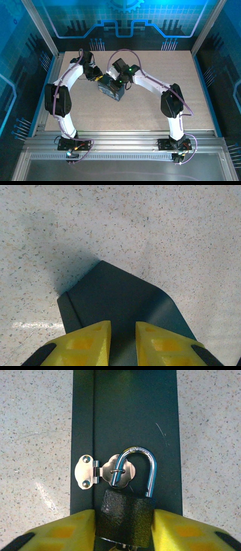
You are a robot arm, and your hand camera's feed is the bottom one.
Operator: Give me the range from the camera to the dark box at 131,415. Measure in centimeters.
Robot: I'd estimate 10.2 centimeters.
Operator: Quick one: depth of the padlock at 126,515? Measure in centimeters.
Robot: That's 8.1 centimeters.
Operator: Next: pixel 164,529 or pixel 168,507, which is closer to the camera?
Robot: pixel 164,529
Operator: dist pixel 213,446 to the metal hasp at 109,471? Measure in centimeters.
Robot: Roughly 19.6 centimeters in a straight line.
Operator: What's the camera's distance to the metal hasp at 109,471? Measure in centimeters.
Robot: About 9.7 centimeters.
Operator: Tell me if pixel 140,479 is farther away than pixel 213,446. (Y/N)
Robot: N
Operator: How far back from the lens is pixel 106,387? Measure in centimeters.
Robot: Looks like 10.5 centimeters.
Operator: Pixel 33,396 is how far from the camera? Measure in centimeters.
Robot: Somewhere near 24.3 centimeters.
